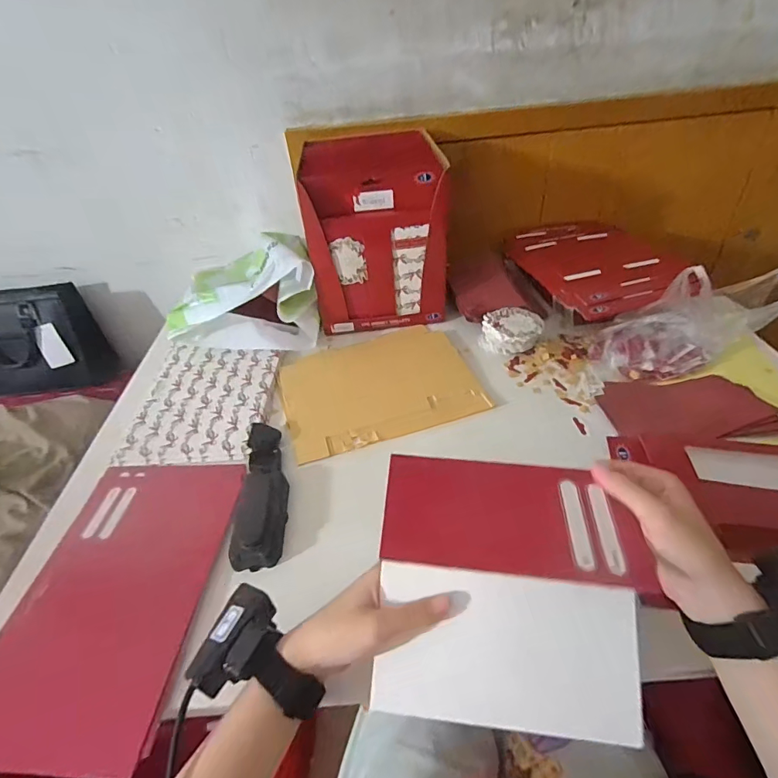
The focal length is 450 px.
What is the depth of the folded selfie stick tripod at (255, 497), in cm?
50.0
